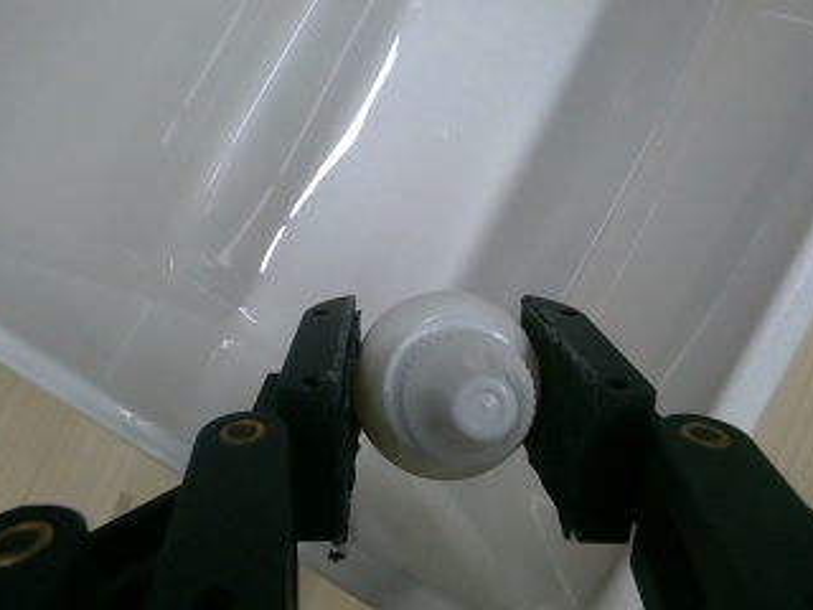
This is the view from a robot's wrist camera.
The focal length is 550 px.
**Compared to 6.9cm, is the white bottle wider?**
no

